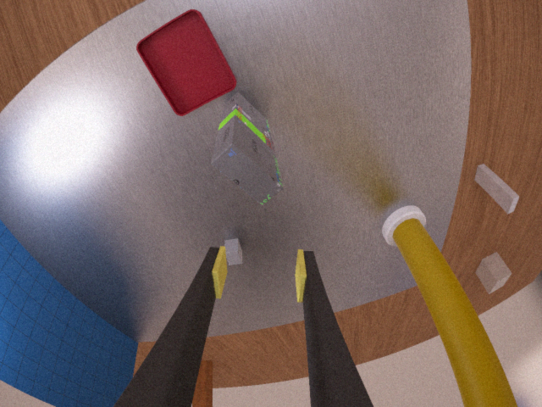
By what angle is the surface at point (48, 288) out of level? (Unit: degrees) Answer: 90 deg.
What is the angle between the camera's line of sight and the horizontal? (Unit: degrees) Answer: 52 deg.
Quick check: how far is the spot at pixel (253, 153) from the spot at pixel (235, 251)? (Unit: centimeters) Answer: 25.5 cm.
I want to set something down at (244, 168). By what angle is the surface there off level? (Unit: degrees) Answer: 0 deg.
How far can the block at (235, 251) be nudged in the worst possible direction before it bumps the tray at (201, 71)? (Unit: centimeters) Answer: 22.6 cm.
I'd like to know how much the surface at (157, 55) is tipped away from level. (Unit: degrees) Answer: 0 deg.
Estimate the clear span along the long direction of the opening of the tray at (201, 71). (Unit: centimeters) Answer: 10.4 cm.
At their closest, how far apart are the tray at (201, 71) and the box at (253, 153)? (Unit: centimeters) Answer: 0.7 cm.
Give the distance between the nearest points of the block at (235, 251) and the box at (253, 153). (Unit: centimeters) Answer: 19.2 cm.
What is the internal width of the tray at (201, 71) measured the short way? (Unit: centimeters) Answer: 7.9 cm.
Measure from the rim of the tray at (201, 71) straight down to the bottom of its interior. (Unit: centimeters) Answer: 1.0 cm.
